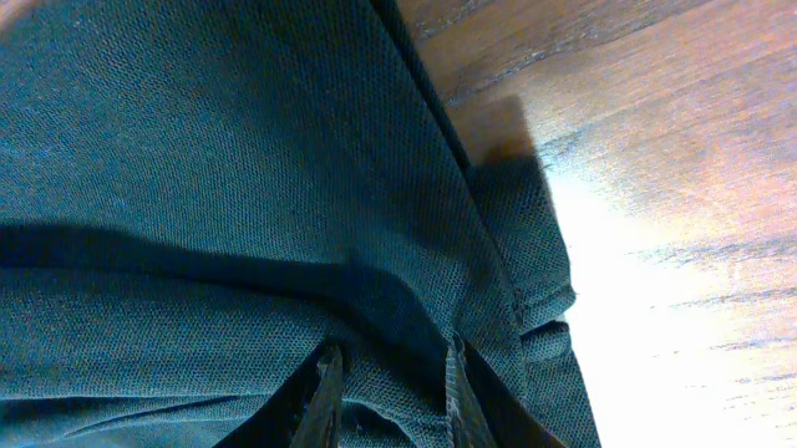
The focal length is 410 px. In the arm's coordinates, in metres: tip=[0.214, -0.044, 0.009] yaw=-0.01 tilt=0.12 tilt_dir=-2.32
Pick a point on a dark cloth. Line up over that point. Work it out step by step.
Dark cloth: pixel (253, 215)
Going straight down, the gripper lands at: (399, 325)
Gap right in the picture ≈ -0.037 m
Gap up in the picture ≈ 0.029 m
Picture right, in the arm's axes = (cos(yaw), sin(yaw)) = (cos(-0.01), sin(-0.01)) = (1.000, -0.010)
Picture up, in the arm's axes = (-sin(yaw), cos(yaw)) = (0.010, 1.000)
Move = gap right × picture right + gap up × picture up = -0.037 × (1.000, -0.010) + 0.029 × (0.010, 1.000) = (-0.037, 0.029) m
New position = tip + move = (0.214, -0.044) + (-0.037, 0.029) = (0.177, -0.015) m
Distance to move = √((-0.037)² + 0.029²) = 0.047 m
Lined up before moving (within 0.02 m)? 0.047 ≥ 0.02, so no
